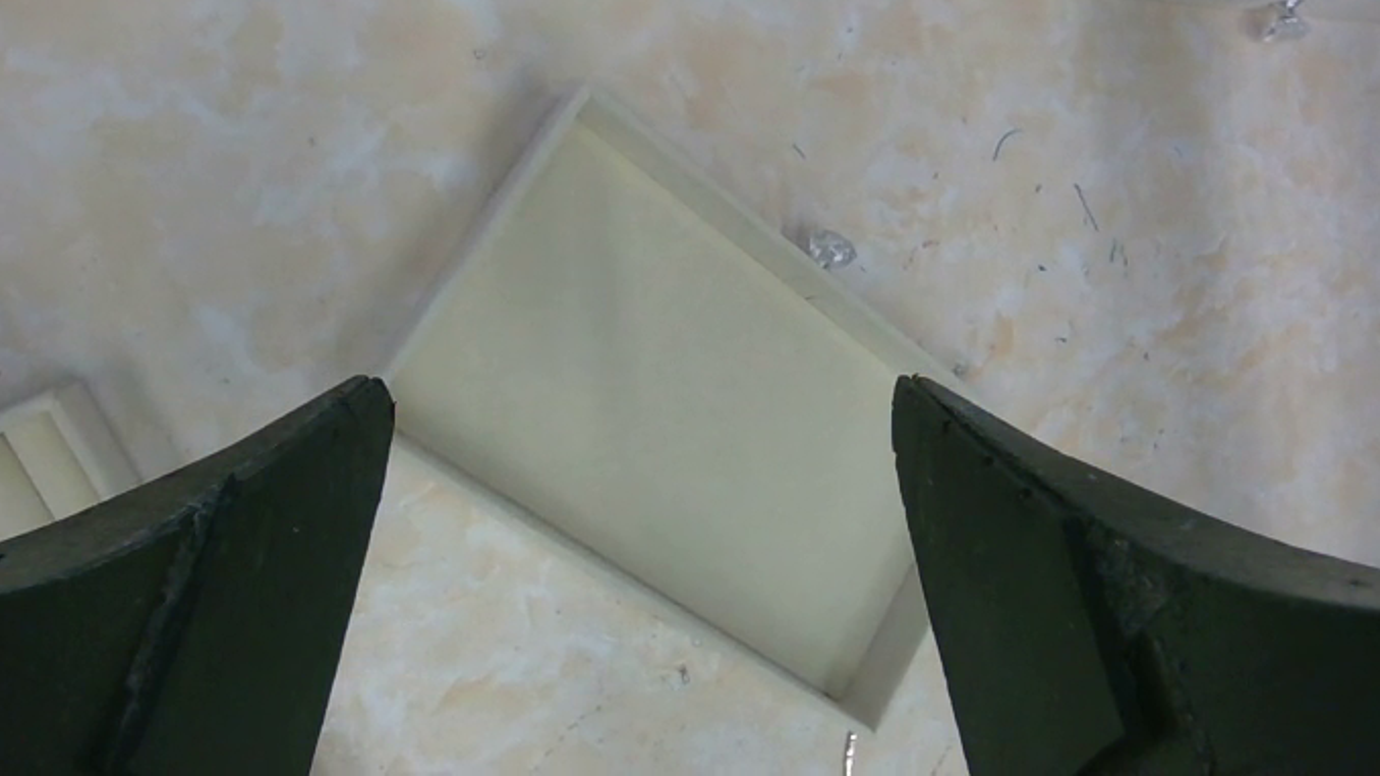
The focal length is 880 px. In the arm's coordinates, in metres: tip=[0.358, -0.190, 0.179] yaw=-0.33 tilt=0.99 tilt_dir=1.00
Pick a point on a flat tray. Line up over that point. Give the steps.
Flat tray: at (654, 349)
Where the gripper would land: (477, 377)
Offset right in the picture: about 0.065 m
Offset up in the picture: about 0.010 m
Picture right, in the arm's axes = (cos(yaw), sin(yaw)) = (cos(-0.33), sin(-0.33)) = (0.946, -0.324)
Picture up, in the arm's axes = (-sin(yaw), cos(yaw)) = (0.324, 0.946)
Move = offset right * picture right + offset up * picture up = 0.065 * (0.946, -0.324) + 0.010 * (0.324, 0.946) = (0.065, -0.012) m
Goal = tip + move = (0.358, -0.190) + (0.065, -0.012) = (0.423, -0.202) m
Length of the move = sqrt(0.065^2 + (-0.012)^2) = 0.066 m
Lined up before the move (within 0.02 m)? 0.066 >= 0.02, so no
